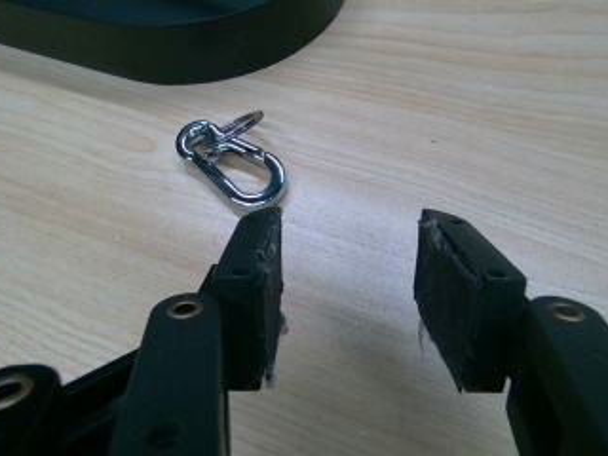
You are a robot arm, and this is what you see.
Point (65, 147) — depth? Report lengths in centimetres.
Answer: That's 17.2 cm.
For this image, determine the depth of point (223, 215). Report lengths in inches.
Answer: 5.9 in or so.
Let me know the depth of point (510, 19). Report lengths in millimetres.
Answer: That's 191 mm.
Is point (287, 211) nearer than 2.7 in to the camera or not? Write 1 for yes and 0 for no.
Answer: 0
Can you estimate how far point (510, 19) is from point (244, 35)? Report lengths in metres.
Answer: approx 0.125 m
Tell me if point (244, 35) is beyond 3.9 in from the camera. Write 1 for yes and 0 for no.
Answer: 1
